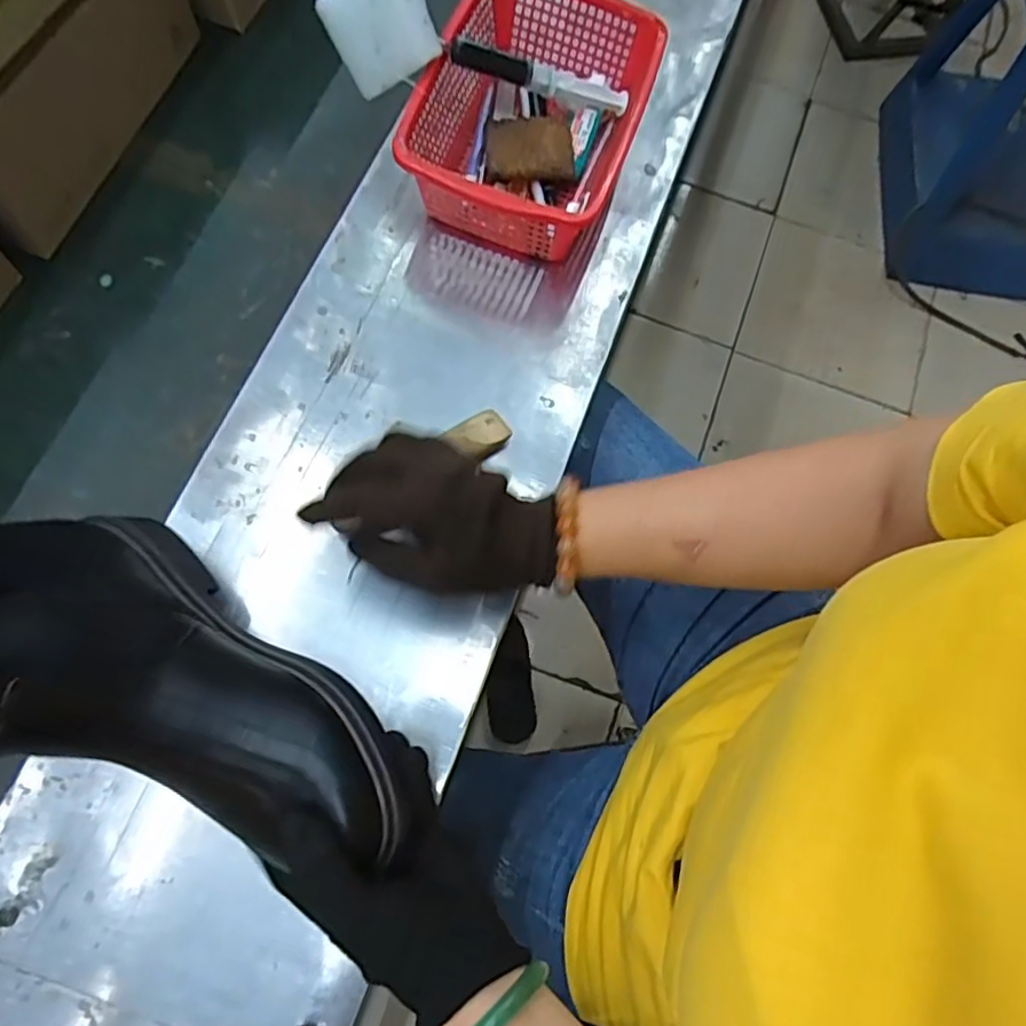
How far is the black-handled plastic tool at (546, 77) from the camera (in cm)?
50.3
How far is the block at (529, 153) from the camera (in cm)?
50.6
